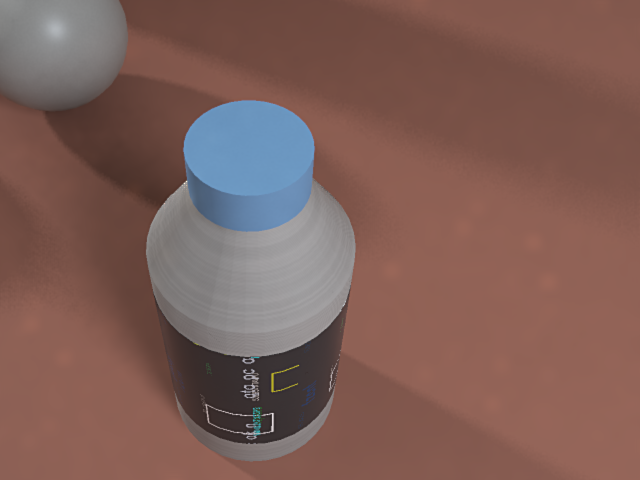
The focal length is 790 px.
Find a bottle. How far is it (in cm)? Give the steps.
Position in the image: (251, 283)
Endpoints: (155, 299), (354, 260)
Apparent size = sqrt((354 - 155)**2 + (299 - 260)**2) = 203 px
True size ~ 5.3 cm
Distance = focal length * true size / apparent size = 790 * 5.3 / 203 = 20.6 cm
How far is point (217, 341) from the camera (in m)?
0.20
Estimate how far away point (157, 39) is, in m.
0.39
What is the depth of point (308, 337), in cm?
20.6
